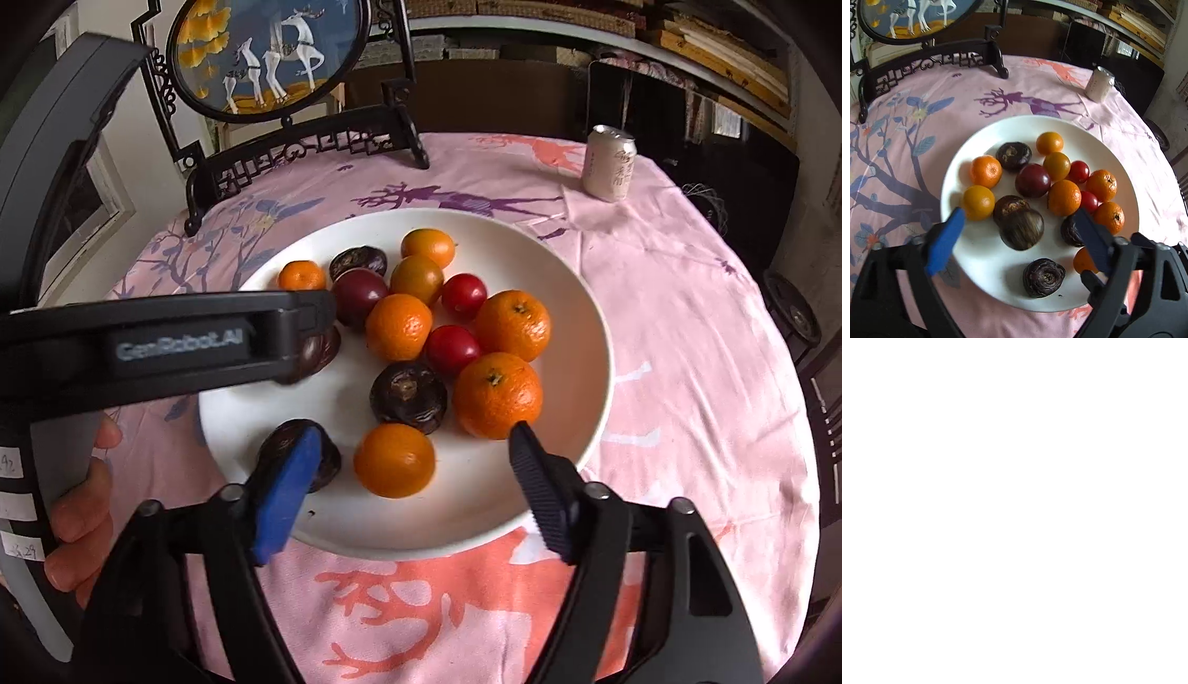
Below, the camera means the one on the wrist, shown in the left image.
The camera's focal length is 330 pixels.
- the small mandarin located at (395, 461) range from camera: 13 centimetres
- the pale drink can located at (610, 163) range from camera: 29 centimetres
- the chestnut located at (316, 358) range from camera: 19 centimetres
